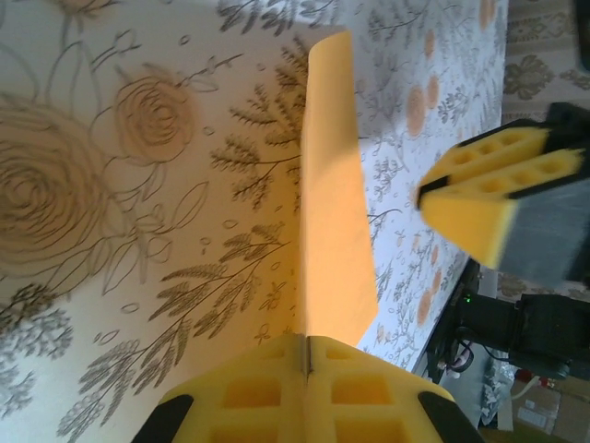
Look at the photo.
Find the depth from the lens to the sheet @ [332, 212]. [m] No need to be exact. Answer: 0.20
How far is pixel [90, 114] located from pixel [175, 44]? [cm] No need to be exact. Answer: 4
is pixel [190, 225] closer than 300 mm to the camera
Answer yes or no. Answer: Yes
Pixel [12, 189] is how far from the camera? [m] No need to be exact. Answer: 0.09
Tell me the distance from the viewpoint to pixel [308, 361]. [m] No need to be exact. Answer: 0.08
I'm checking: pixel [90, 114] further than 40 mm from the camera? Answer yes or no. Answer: Yes
